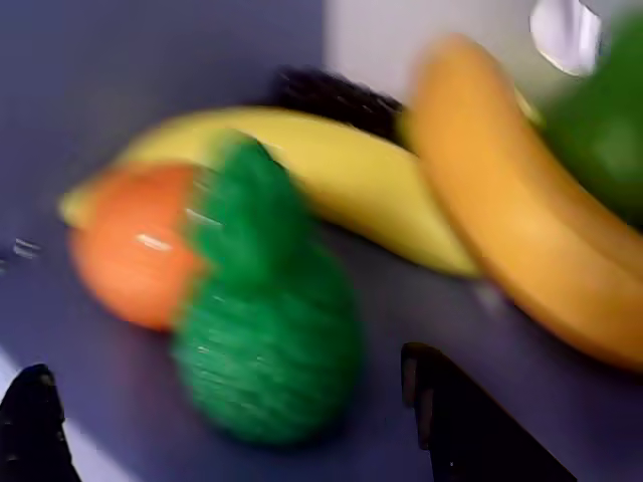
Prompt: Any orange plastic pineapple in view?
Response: no

Prompt: How far is the surface at <257, 332> from where the picture was taken? I need it in mm. Answer in a sentence.
Response: The surface at <257, 332> lies at roughly 166 millimeters from the camera.

